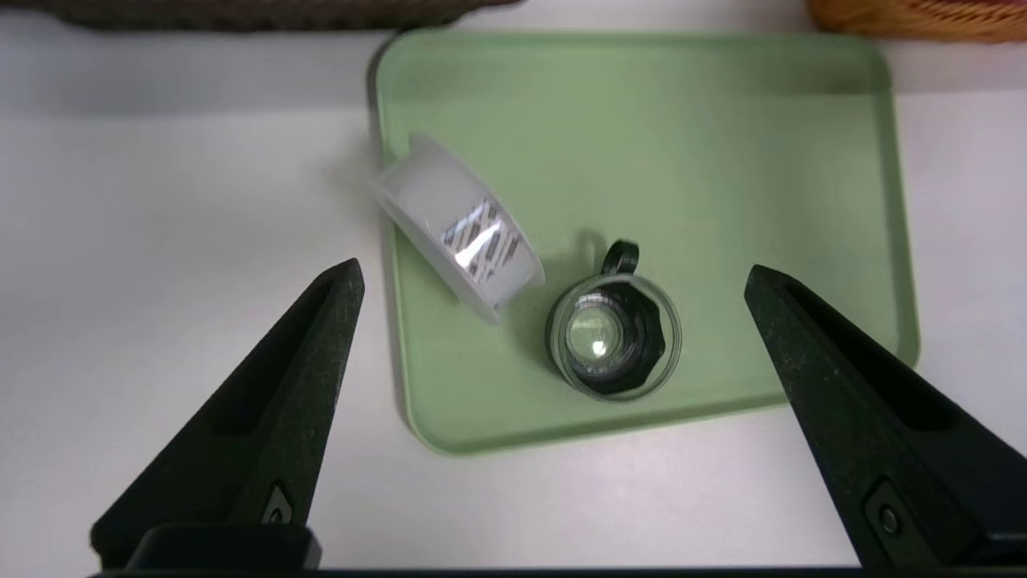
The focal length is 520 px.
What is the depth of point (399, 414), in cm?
32.4
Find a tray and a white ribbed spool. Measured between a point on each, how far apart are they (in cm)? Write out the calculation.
Tray: pixel (721, 161), depth ~ 37.5 cm
White ribbed spool: pixel (460, 229), depth ~ 23.6 cm
Gap across the image ~ 18.8 cm
Depth gap = 37.5 - 23.6 = 13.9 cm
Straight-line distance = sqrt(gap across the image**2 + depth gap**2) = sqrt(18.8**2 + 13.9**2) = 23.4 cm
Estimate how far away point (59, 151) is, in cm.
29.3
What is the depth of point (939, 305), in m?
0.41
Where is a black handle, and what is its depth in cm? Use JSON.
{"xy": [621, 258], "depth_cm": 32.2}
